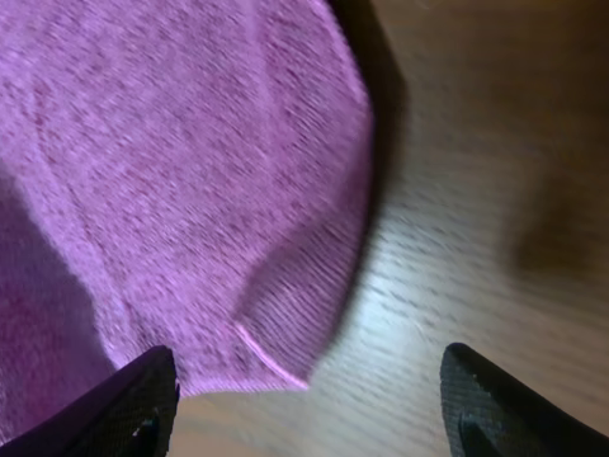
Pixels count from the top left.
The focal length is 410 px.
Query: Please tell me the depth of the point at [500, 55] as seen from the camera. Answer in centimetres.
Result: 9.2 cm.
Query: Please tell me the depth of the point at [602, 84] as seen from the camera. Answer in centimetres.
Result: 8.5 cm.
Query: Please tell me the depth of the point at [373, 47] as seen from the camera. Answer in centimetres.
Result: 10.4 cm.
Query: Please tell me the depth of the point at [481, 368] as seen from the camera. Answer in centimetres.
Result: 7.9 cm.
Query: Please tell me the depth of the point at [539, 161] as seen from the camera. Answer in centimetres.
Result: 9.6 cm.
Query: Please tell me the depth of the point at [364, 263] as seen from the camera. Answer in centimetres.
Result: 12.7 cm.
